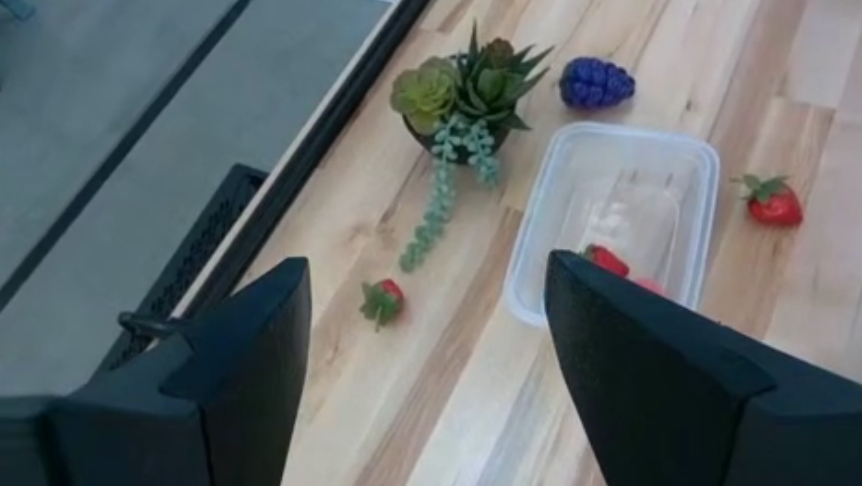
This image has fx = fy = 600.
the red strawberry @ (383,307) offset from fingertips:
0.1 cm to the left, 20.6 cm down and 31.7 cm forward.
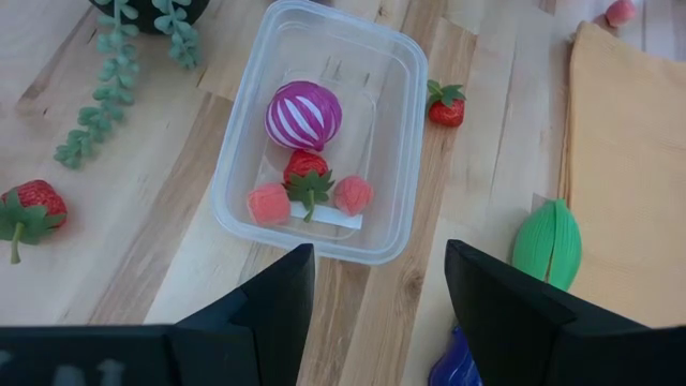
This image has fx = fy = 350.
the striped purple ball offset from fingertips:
3.8 cm to the left, 2.7 cm up and 13.0 cm forward.
